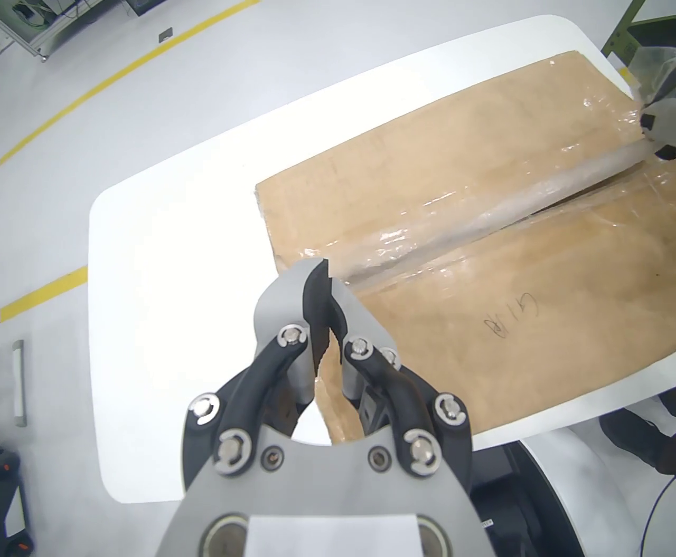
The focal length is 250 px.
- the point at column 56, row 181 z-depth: 59.2 inches
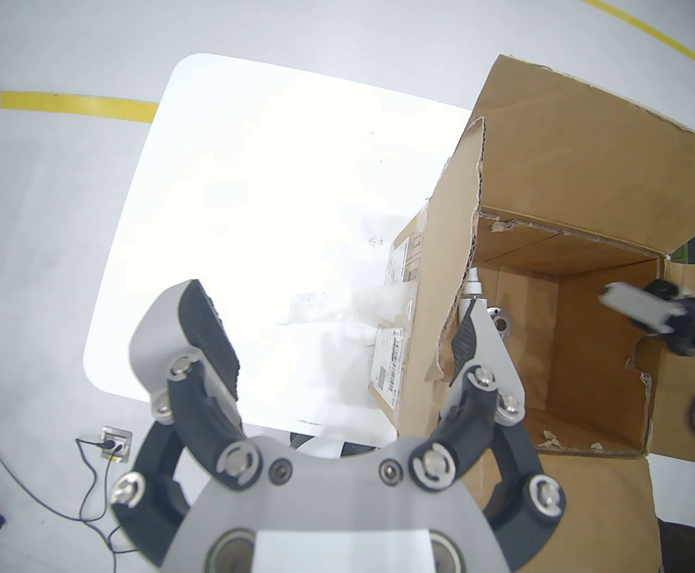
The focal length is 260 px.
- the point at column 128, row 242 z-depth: 15.6 inches
